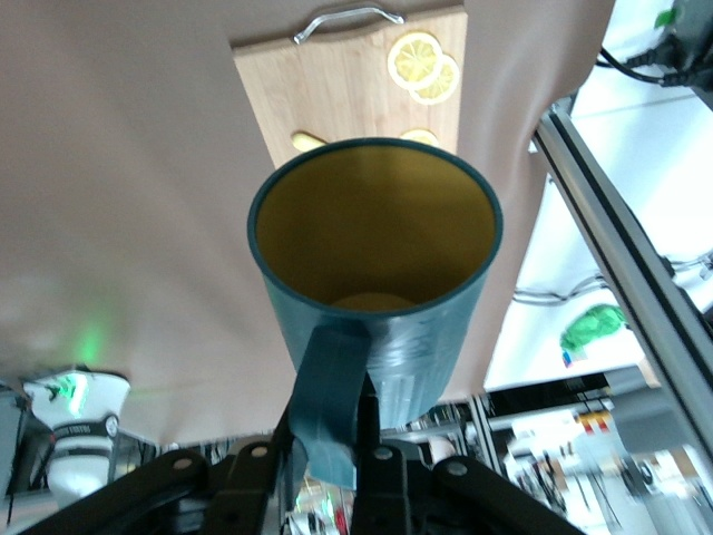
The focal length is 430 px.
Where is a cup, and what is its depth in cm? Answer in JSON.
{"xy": [379, 324], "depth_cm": 11.6}
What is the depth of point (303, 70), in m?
0.452
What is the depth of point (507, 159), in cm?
60.8
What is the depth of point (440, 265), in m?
0.181
